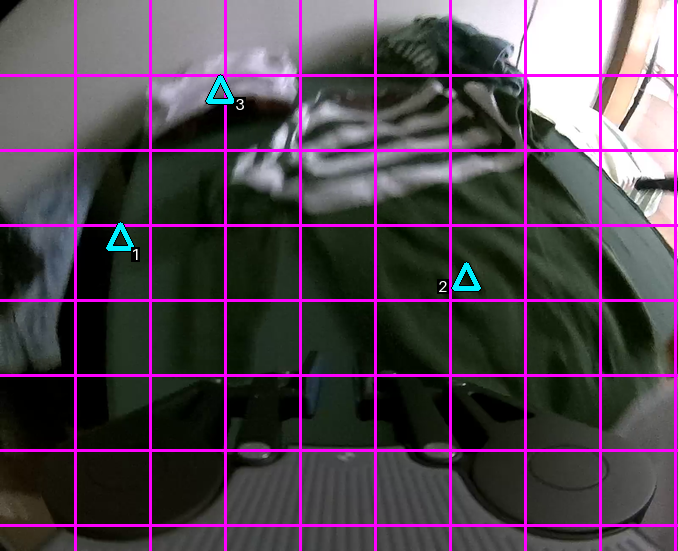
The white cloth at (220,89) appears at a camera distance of 394 mm.
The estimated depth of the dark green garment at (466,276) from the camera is 287 mm.
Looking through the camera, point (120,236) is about 323 mm away.
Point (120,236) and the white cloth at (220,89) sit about 266 mm from each other.
